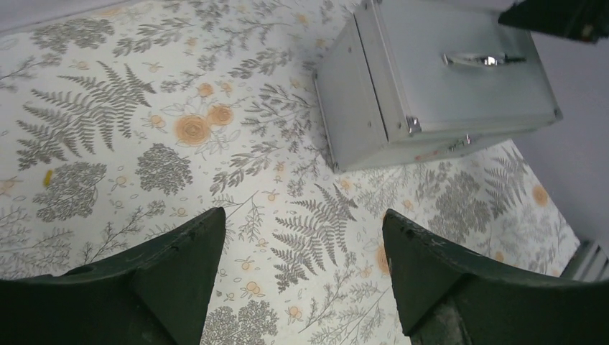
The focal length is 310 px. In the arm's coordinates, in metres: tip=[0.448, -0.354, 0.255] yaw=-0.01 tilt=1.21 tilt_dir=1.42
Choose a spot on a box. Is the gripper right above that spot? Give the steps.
Box: pixel (432, 84)
Spot straight below the gripper: (230, 249)
Error right in the image ≈ 0.171 m
Error up in the image ≈ 0.163 m
Image right, in the arm's axes = (cos(yaw), sin(yaw)) = (cos(-0.01), sin(-0.01)) = (1.000, -0.010)
Image up, in the arm's axes = (-sin(yaw), cos(yaw)) = (0.010, 1.000)
Move = error right * image right + error up * image up = 0.171 * (1.000, -0.010) + 0.163 * (0.010, 1.000) = (0.173, 0.161) m
Target = tip + move = (0.448, -0.354) + (0.173, 0.161) = (0.621, -0.193) m
Length of the move = sqrt(0.173^2 + 0.161^2) = 0.236 m
Lined up (within 0.02 m)? 0.236 >= 0.02, so no
